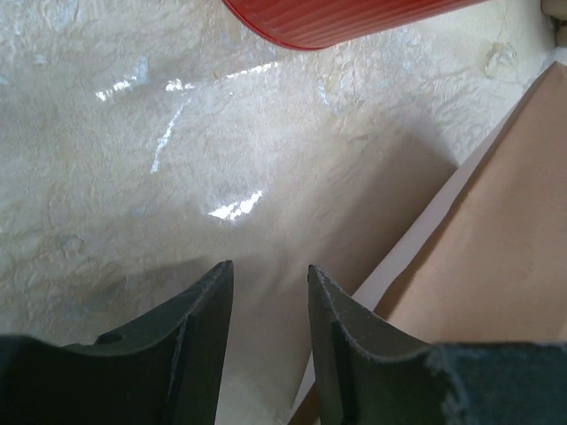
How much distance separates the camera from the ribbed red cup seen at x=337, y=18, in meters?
roughly 0.121 meters
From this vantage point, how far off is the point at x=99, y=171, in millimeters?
roughly 125 millimeters
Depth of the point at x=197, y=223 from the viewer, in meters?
roughly 0.151 meters
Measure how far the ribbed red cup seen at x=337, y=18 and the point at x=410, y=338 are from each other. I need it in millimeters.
roughly 107 millimeters
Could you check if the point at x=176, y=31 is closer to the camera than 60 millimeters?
no
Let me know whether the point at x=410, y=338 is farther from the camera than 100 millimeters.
no
